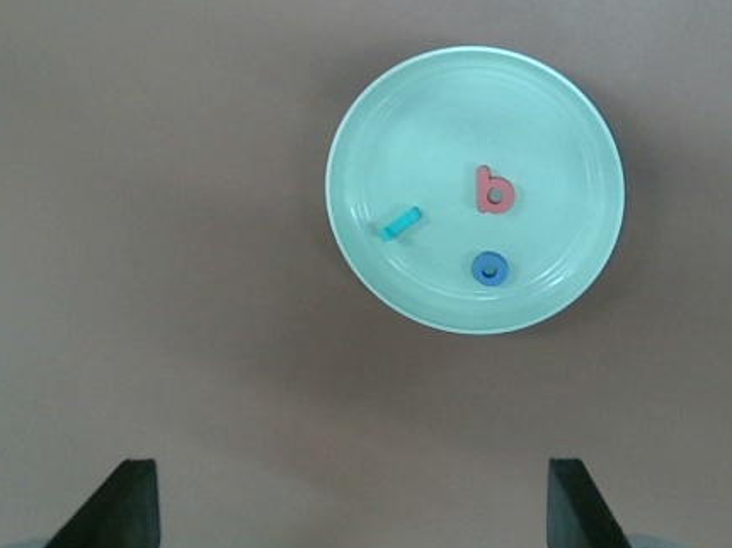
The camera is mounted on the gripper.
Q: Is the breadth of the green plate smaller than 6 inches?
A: No
